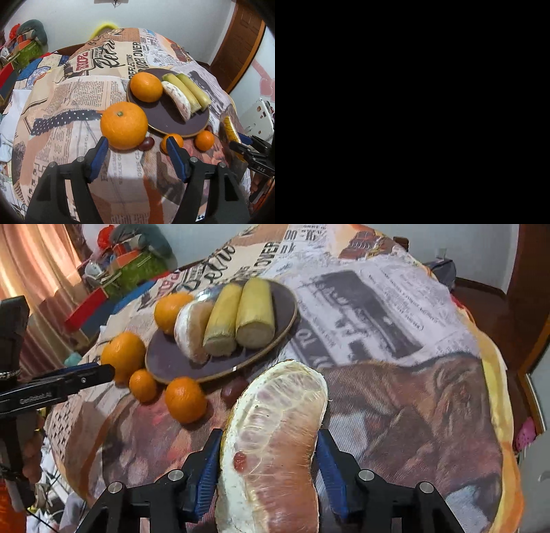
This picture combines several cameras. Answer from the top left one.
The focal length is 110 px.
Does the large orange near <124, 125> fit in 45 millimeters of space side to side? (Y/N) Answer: N
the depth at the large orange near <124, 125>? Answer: 121 millimeters
